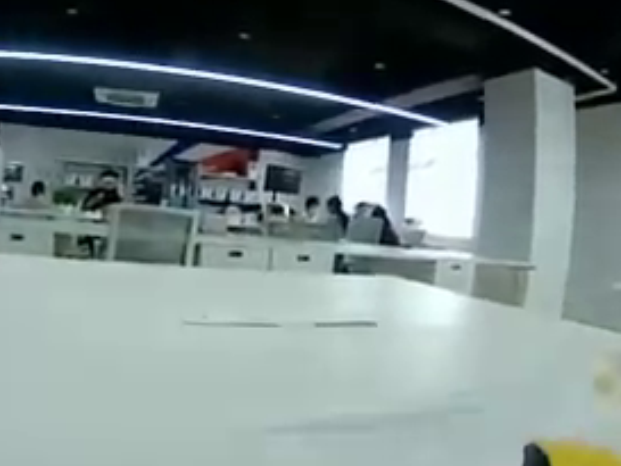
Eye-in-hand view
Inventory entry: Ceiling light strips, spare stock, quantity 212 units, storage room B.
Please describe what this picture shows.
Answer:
The picture shows an office viewed across a white tabletop, with several people seated at desks in the background, bright windows, a pillar, and linear lights on a dark ceiling.
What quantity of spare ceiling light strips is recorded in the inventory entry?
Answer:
The inventory entry records 212 units.
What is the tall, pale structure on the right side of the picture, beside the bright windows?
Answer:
A square pillar.
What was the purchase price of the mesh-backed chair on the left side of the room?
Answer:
The purchase price of the chair cannot be determined from the photo.
Which has more distance from the camera: the white table at (185, 421) or the spot at (112, 151)?
Answer:
spot at (112, 151)
